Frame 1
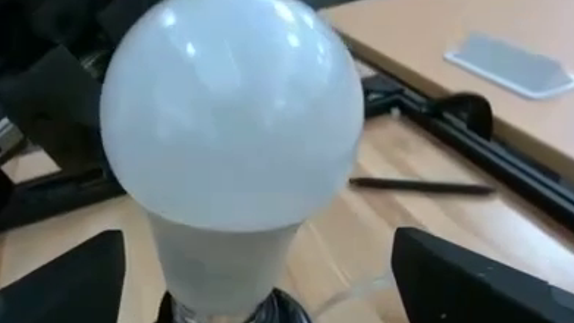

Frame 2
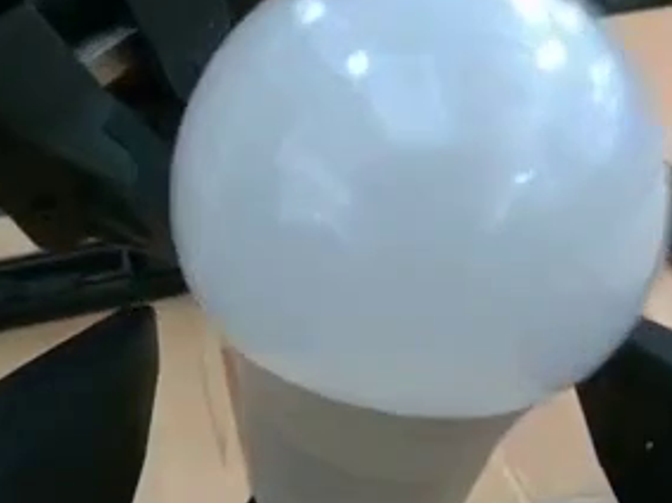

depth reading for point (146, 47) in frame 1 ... 0.090 meters
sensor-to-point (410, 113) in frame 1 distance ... 0.622 meters
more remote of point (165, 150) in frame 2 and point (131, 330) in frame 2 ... Point (165, 150) in frame 2
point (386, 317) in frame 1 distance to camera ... 0.381 meters
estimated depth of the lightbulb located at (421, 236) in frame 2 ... 0.068 meters
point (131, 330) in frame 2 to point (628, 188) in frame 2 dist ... 0.059 meters
